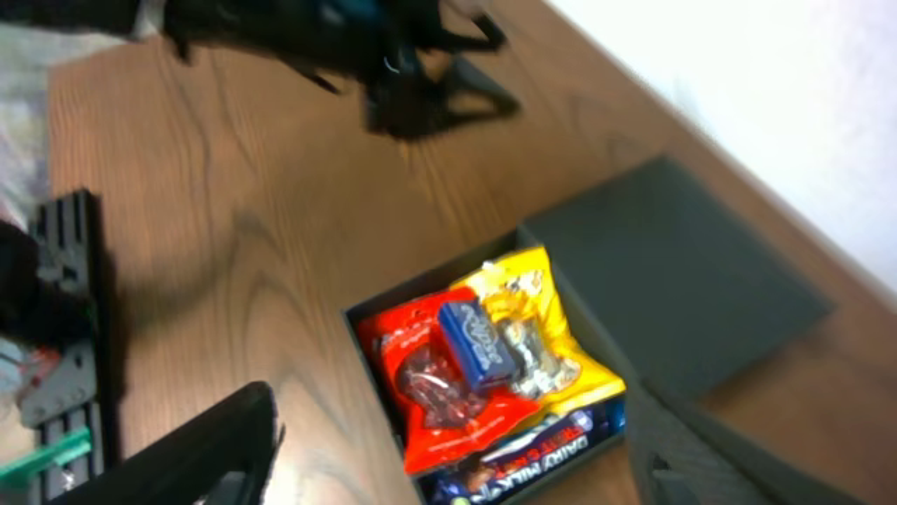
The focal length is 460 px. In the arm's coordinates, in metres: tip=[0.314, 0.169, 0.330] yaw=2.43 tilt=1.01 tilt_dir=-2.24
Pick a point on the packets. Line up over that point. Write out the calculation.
Packets: pixel (477, 337)
Spot straight below the gripper: below the image
Gap right in the image: about 0.010 m
Gap up in the image: about 0.121 m
Image right, in the arm's axes = (cos(yaw), sin(yaw)) = (cos(2.43), sin(2.43)) = (-0.757, 0.653)
Image up, in the arm's axes = (-sin(yaw), cos(yaw)) = (-0.653, -0.757)
Move = gap right * image right + gap up * image up = 0.010 * (-0.757, 0.653) + 0.121 * (-0.653, -0.757) = (-0.087, -0.085) m
Goal = tip + move = (0.314, 0.169) + (-0.087, -0.085) = (0.227, 0.084) m
Distance to move = sqrt((-0.087)^2 + (-0.085)^2) = 0.122 m
Lined up before the move (within 0.02 m)? 0.122 >= 0.02, so no
